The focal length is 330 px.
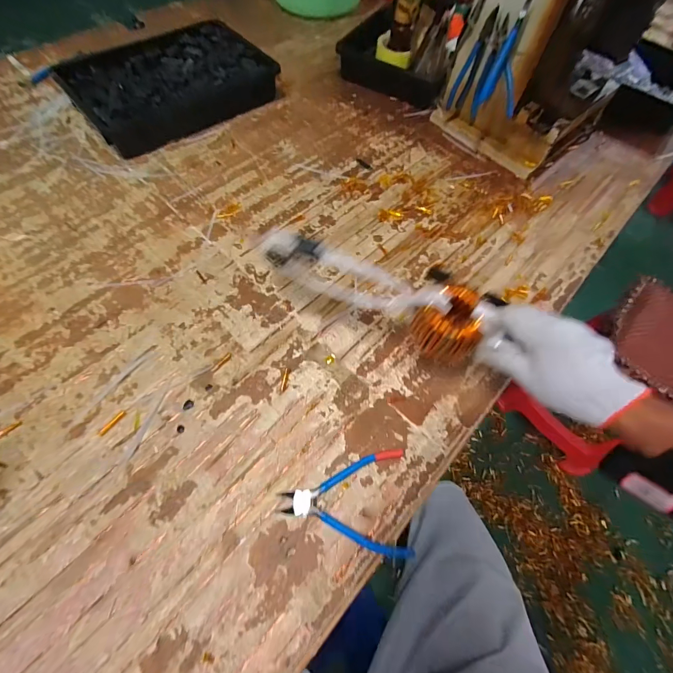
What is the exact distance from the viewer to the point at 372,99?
76.0cm

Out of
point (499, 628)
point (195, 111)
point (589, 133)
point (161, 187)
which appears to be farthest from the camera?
point (589, 133)

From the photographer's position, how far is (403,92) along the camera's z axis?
2.626 ft

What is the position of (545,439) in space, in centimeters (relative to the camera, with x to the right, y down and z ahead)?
(71.8, 35.6, 114.9)

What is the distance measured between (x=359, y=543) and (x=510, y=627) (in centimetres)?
24.5

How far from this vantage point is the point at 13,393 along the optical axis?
0.415 meters

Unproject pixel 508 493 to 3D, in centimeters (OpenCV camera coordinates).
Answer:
(55.8, 51.1, 108.7)

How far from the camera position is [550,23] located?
0.520 metres

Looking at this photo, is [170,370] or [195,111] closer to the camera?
[170,370]

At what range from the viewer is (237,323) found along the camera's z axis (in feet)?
1.569

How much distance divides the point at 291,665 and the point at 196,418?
0.264m

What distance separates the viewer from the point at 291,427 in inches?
16.34

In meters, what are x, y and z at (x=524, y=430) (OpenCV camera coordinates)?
(0.668, 0.333, 1.187)

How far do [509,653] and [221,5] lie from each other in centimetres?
145.7

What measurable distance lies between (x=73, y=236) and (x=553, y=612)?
57.69 inches

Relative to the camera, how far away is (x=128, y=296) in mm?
489

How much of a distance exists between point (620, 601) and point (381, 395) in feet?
3.911

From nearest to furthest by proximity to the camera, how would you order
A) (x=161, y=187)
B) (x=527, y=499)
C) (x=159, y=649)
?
(x=159, y=649) → (x=161, y=187) → (x=527, y=499)

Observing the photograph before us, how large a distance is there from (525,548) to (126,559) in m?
1.117

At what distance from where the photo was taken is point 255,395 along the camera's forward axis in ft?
1.409

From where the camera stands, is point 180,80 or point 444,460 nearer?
point 444,460

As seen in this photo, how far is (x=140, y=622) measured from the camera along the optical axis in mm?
320

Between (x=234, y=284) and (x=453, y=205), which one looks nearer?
(x=234, y=284)
